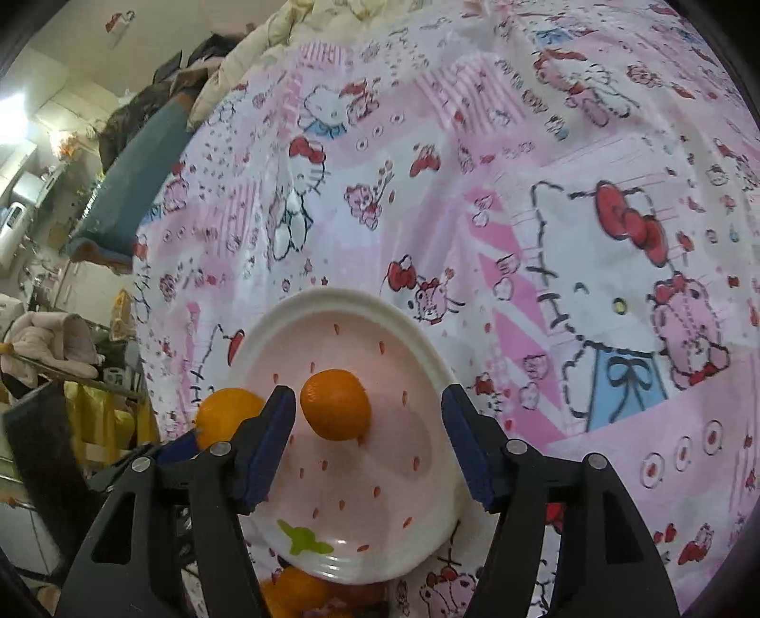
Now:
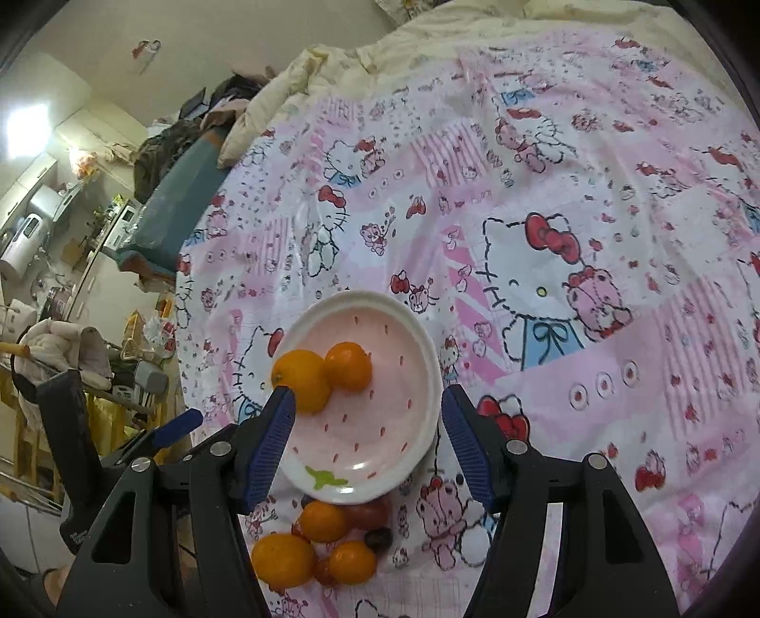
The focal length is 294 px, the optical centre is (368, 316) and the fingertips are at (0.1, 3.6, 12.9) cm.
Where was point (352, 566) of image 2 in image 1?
out of view
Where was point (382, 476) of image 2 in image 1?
[377, 554]
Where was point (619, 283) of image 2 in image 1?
[717, 307]
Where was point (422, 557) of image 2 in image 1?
out of view
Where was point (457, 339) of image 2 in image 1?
[496, 381]
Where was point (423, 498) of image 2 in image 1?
[429, 586]
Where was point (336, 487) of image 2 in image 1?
[318, 555]
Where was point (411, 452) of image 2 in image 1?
[418, 533]
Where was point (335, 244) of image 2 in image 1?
[308, 213]
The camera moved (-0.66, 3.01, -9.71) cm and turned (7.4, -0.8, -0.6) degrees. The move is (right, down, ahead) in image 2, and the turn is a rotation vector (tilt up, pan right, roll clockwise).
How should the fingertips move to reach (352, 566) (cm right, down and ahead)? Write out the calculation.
Same point in image 1: out of view, so can't triangulate
Depth ≈ 16.8 cm
Right of the camera ≈ -1.3 cm
Down from the camera ≈ 19.7 cm
Offset = (right, down, depth) - fingertips = (-1.3, 19.7, 16.8) - (0.1, 3.6, 12.9) = (-1.4, 16.1, 3.9) cm
Between the fingers? no
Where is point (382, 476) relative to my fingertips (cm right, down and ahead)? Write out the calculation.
Same point in image 1: (377, 554)
Lens distortion: too large to triangulate
Depth ≈ 20.9 cm
Right of the camera ≈ 1.1 cm
Down from the camera ≈ 12.7 cm
Offset = (right, down, depth) - fingertips = (1.1, 12.7, 20.9) - (0.1, 3.6, 12.9) = (1.0, 9.1, 8.0) cm
Between the fingers? no
